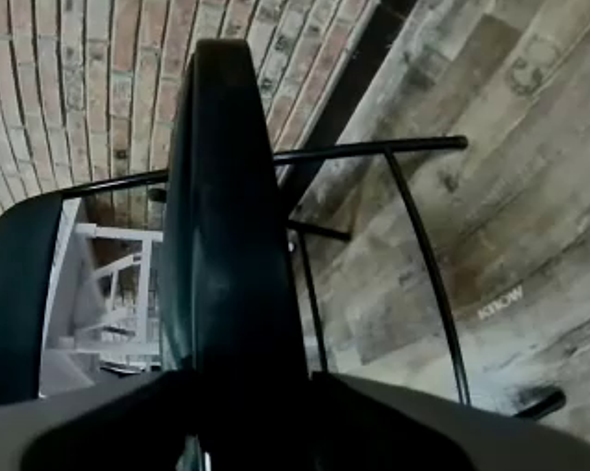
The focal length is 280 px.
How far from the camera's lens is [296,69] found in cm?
63.1

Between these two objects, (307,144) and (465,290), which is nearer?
(465,290)

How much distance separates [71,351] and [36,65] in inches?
26.96

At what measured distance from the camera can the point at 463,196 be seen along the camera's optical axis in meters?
0.475

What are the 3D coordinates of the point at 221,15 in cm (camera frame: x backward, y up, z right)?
(-48.1, 46.7, -13.9)

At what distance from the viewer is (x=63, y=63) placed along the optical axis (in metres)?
0.429

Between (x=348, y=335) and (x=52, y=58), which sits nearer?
(x=52, y=58)

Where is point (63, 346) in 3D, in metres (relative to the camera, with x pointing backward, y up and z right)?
(-0.487, -0.267, -0.529)

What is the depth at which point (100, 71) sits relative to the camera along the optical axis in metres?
0.478

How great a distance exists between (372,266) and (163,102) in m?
0.652

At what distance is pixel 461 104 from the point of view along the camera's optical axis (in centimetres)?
47.4

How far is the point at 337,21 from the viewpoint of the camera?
55.6 cm

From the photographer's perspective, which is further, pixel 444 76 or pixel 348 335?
pixel 348 335

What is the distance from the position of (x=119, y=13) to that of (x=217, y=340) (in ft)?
2.189

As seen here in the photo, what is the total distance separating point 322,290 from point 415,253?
0.344 metres

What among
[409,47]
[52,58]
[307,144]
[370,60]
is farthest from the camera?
[307,144]

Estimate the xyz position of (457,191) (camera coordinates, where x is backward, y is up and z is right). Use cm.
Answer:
(-48.6, 7.9, 29.9)

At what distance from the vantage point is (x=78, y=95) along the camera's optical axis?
1.631 feet

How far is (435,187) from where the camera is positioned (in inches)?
20.81

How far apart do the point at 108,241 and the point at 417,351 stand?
1.062m

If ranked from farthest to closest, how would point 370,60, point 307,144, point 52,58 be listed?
point 307,144, point 370,60, point 52,58

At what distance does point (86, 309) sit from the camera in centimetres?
75.0

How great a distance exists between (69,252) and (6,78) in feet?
1.613
